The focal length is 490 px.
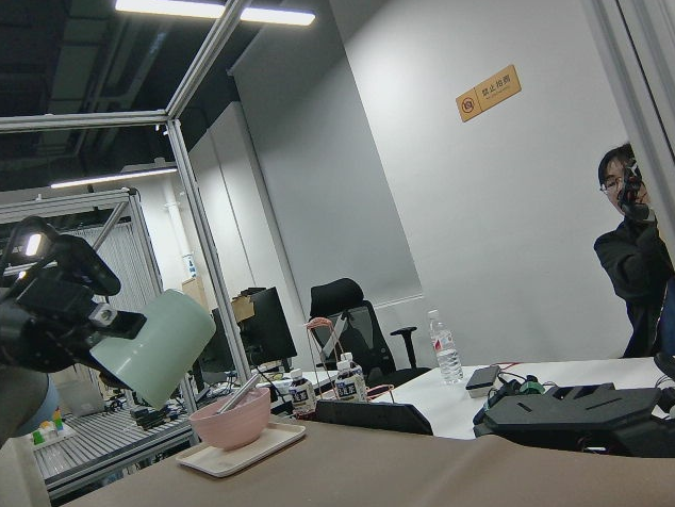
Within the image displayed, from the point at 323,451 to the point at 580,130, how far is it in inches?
84.30

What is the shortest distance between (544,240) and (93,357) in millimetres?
2594

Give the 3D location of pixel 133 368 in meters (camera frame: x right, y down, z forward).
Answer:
(-0.176, 0.099, 0.425)

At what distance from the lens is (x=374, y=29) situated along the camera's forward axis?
330.5 cm

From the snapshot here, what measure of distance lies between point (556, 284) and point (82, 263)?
2577 millimetres

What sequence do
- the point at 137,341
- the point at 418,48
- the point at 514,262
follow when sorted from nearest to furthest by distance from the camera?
the point at 137,341, the point at 514,262, the point at 418,48

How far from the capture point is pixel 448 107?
2969mm

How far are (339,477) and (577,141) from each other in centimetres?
221.5

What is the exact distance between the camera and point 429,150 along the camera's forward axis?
314.0cm

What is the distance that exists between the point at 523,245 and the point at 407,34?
1.51 m

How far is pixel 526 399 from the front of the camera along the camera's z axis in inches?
31.76

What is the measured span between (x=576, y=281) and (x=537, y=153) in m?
0.70

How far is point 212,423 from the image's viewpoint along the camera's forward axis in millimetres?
1103

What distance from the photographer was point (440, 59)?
9.685 ft

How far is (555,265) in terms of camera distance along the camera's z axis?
8.659 ft

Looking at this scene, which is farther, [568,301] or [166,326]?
[568,301]

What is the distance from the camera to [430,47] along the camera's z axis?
117.66 inches

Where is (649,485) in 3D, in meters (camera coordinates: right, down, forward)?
(0.322, 0.239, 0.505)

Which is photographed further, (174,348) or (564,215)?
(564,215)

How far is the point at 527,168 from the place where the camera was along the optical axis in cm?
265.3

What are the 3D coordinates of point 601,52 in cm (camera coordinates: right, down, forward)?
(25.8, -19.7, 48.0)

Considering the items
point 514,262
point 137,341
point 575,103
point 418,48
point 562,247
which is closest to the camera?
point 137,341

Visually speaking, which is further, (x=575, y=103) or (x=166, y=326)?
(x=575, y=103)
